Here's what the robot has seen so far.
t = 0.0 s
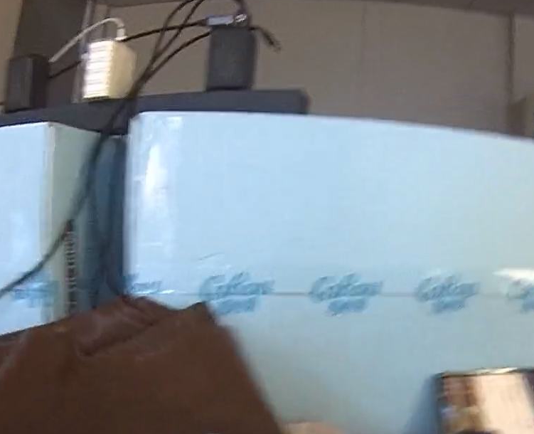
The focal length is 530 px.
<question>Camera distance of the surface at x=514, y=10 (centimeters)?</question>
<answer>370.2</answer>
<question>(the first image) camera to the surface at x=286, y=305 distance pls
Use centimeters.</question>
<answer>42.3</answer>
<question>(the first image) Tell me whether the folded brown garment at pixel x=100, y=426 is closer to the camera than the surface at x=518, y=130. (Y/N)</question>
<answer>Y.</answer>
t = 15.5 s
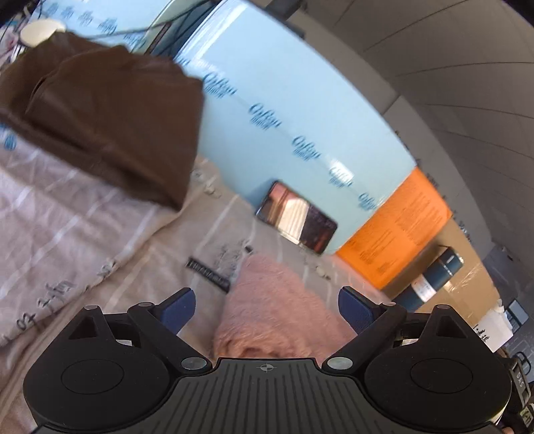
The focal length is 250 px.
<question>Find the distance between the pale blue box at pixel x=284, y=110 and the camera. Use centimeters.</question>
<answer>36.5</answer>
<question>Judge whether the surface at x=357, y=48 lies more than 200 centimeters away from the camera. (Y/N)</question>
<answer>Y.</answer>
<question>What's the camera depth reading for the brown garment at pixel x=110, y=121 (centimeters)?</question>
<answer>17.6</answer>
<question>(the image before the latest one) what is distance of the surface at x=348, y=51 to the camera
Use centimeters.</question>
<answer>403.7</answer>
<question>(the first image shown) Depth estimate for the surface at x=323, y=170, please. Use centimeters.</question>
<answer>42.3</answer>
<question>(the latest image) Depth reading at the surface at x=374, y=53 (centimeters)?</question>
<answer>271.7</answer>
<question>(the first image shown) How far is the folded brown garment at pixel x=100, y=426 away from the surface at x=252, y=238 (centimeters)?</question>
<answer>19.2</answer>
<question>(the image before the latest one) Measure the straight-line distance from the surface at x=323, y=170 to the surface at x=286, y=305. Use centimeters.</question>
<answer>11.0</answer>
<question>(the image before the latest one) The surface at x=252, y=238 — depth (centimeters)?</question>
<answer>42.1</answer>
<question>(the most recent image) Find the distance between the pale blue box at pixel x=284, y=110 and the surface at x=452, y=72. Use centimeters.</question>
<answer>279.3</answer>
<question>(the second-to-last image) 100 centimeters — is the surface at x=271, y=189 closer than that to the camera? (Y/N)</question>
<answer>Y.</answer>
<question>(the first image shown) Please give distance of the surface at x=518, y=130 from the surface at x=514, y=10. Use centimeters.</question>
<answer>102.2</answer>
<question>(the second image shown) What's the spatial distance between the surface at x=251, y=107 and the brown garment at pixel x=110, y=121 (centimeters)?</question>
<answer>23.3</answer>
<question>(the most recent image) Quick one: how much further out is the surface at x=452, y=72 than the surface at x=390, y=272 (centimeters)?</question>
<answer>112.9</answer>
